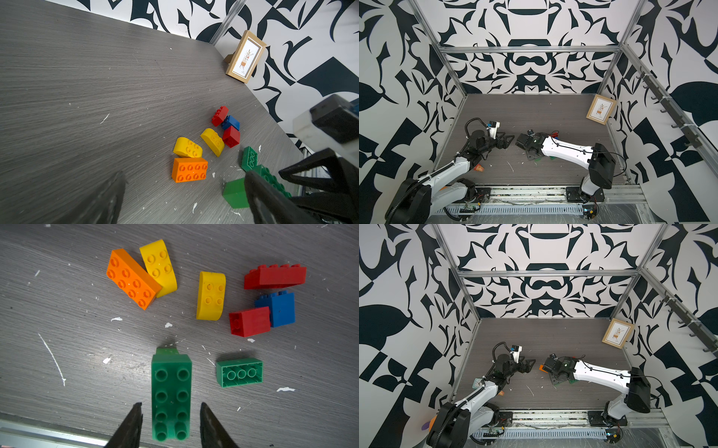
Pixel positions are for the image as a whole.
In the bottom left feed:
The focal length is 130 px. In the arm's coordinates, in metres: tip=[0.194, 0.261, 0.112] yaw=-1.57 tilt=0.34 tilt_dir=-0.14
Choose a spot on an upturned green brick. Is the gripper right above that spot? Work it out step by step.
Upturned green brick: pixel (239, 372)
Spot straight below the gripper: (173, 408)
Gap right in the image ≈ 0.106 m
Gap up in the image ≈ -0.012 m (as if seen from straight overhead; perspective puts the point's pixel above the landing spot)
Image right, in the arm's axes = (cos(yaw), sin(yaw)) = (cos(-1.57), sin(-1.57)) = (0.001, -1.000)
Image up, in the arm's axes = (-sin(yaw), cos(yaw)) = (1.000, 0.001)
Move = gap right × image right + gap up × image up = 0.106 × (0.001, -1.000) + (-0.012) × (1.000, 0.001) = (-0.012, -0.106) m
Goal = tip + move = (0.194, 0.261) + (-0.012, -0.106) = (0.182, 0.155) m
Length of the move = √((-0.012)² + (-0.106)²) = 0.107 m
Lined up (within 0.02 m)? 0.107 ≥ 0.02, so no
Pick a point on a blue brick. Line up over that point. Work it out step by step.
Blue brick: pixel (279, 310)
Spot straight below the gripper: (173, 408)
Gap right in the image ≈ 0.143 m
Gap up in the image ≈ 0.075 m
Image right, in the arm's axes = (cos(yaw), sin(yaw)) = (cos(-1.57), sin(-1.57)) = (0.001, -1.000)
Image up, in the arm's axes = (-sin(yaw), cos(yaw)) = (1.000, 0.001)
Move = gap right × image right + gap up × image up = 0.143 × (0.001, -1.000) + 0.075 × (1.000, 0.001) = (0.075, -0.143) m
Goal = tip + move = (0.194, 0.261) + (0.075, -0.143) = (0.269, 0.118) m
Length of the move = √(0.075² + (-0.143)²) = 0.161 m
Lined up before the move (within 0.02 m)? 0.161 ≥ 0.02, so no
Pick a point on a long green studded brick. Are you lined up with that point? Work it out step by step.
Long green studded brick: pixel (171, 379)
Spot straight below the gripper: (173, 408)
Gap right in the image ≈ -0.002 m
Gap up in the image ≈ 0.025 m
Image right, in the arm's axes = (cos(yaw), sin(yaw)) = (cos(-1.57), sin(-1.57)) = (0.001, -1.000)
Image up, in the arm's axes = (-sin(yaw), cos(yaw)) = (1.000, 0.001)
Move = gap right × image right + gap up × image up = -0.002 × (0.001, -1.000) + 0.025 × (1.000, 0.001) = (0.025, 0.002) m
Goal = tip + move = (0.194, 0.261) + (0.025, 0.002) = (0.219, 0.263) m
Length of the move = √(0.025² + 0.002²) = 0.025 m
Lined up (within 0.02 m)? 0.025 ≥ 0.02, so no
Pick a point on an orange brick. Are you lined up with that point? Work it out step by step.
Orange brick: pixel (132, 280)
Spot straight below the gripper: (173, 408)
Gap right in the image ≈ -0.046 m
Gap up in the image ≈ 0.106 m
Image right, in the arm's axes = (cos(yaw), sin(yaw)) = (cos(-1.57), sin(-1.57)) = (0.001, -1.000)
Image up, in the arm's axes = (-sin(yaw), cos(yaw)) = (1.000, 0.001)
Move = gap right × image right + gap up × image up = -0.046 × (0.001, -1.000) + 0.106 × (1.000, 0.001) = (0.106, 0.046) m
Goal = tip + move = (0.194, 0.261) + (0.106, 0.046) = (0.300, 0.307) m
Length of the move = √(0.106² + 0.046²) = 0.116 m
Lined up (within 0.02 m)? 0.116 ≥ 0.02, so no
